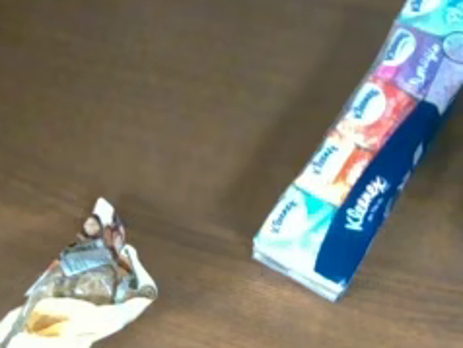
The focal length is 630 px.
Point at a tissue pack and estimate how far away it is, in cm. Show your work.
Location: (378, 135)
Edge pixels: (342, 112), (419, 157)
Size in pixels = √((419 − 342)² + (157 − 112)²) = 89 px
Actual size ≈ 6.6 cm
Distance from the camera = focal length × actual size ÷ size in pixels = 630 × 6.6 ÷ 89 = 46.7 cm
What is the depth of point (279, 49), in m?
0.571
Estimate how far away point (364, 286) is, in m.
0.494
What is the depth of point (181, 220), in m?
0.531
